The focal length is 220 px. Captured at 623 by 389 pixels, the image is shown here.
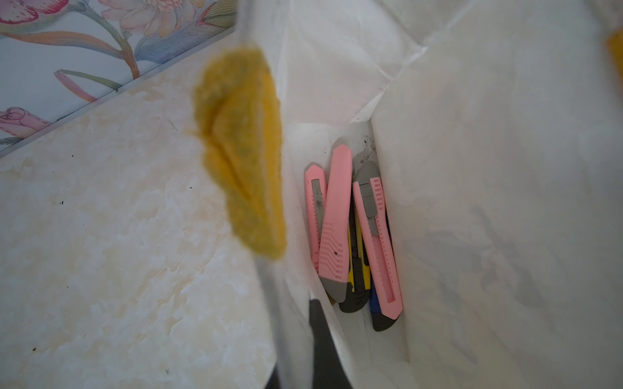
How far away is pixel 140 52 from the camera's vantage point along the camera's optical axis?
0.948 ft

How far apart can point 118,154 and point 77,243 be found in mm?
119

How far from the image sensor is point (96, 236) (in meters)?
0.28

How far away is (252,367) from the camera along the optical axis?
0.26m

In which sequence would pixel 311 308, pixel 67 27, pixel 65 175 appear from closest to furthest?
pixel 311 308, pixel 67 27, pixel 65 175

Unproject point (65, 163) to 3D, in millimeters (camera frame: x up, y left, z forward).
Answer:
(32, 326, 293)

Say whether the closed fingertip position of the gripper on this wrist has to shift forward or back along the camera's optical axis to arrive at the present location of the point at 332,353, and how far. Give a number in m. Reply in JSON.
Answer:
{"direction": "back", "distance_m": 0.029}

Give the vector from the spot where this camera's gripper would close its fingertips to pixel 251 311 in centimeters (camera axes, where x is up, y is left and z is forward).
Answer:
(-8.9, 7.0, 17.1)

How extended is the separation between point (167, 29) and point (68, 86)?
148mm

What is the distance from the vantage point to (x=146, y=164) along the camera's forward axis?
0.29 meters

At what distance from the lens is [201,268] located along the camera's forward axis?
0.897ft

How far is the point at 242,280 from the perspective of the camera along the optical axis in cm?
27.0

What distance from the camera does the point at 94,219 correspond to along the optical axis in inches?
11.20

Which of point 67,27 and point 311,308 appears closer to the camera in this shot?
point 311,308

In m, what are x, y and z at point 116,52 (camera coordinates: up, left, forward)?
(0.162, 0.242, 0.275)

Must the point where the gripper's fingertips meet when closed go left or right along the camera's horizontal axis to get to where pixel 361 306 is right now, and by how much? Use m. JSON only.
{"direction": "right", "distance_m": 0.060}

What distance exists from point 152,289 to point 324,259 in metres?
0.22

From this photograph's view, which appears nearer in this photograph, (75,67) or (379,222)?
(379,222)

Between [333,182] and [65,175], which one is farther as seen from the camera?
[65,175]

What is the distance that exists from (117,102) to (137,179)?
10.5cm

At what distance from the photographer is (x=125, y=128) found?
0.29 metres

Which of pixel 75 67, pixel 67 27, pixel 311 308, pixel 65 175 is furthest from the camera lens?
pixel 65 175

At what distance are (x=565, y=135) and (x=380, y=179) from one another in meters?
0.15

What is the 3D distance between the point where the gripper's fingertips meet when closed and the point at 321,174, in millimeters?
184

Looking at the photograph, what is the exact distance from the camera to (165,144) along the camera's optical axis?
0.950ft

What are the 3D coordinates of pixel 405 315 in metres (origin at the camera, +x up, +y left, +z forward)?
(-0.129, -0.106, 0.239)

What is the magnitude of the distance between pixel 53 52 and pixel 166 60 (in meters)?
0.11
